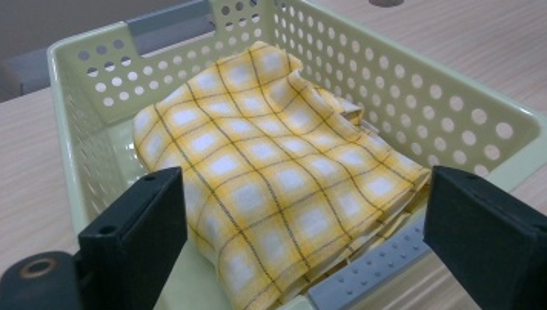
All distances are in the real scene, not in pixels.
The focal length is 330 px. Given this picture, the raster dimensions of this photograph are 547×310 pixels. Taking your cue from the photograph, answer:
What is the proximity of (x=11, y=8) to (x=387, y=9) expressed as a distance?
140.5 centimetres

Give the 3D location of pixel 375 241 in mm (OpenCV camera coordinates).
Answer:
(64, 54, 205)

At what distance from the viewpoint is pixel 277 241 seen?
183 millimetres

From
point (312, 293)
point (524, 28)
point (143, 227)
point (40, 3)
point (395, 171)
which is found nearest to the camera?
point (143, 227)

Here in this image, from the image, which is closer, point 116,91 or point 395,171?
point 395,171

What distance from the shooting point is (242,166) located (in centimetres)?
19.8

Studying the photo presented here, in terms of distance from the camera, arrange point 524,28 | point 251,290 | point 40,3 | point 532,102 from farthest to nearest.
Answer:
point 40,3 > point 524,28 > point 532,102 > point 251,290

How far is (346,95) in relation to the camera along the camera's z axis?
0.924 ft

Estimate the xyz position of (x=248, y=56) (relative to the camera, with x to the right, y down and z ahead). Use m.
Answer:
(-0.021, -0.082, 0.278)

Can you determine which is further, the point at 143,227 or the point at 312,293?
the point at 312,293

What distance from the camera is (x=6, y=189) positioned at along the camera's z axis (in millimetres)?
279

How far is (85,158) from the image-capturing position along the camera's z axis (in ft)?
0.629

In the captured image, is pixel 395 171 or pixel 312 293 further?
pixel 395 171

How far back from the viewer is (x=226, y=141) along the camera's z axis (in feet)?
0.709

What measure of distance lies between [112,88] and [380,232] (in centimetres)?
26.4

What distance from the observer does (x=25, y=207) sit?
0.861ft

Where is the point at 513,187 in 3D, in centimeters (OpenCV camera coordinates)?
(9.6, 1.3, 13.0)

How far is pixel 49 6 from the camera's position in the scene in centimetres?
130.5

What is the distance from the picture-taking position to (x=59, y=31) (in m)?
1.375

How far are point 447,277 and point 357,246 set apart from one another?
5.5 cm

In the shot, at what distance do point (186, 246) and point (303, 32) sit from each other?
210mm

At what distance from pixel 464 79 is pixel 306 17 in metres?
0.155

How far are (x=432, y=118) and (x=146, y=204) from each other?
18.9 cm
